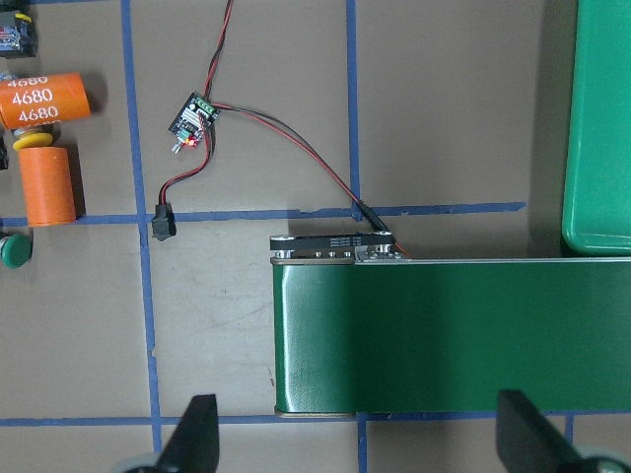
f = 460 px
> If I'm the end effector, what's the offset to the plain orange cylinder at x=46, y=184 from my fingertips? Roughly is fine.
left 0.30 metres; up 0.08 metres; forward 0.32 metres
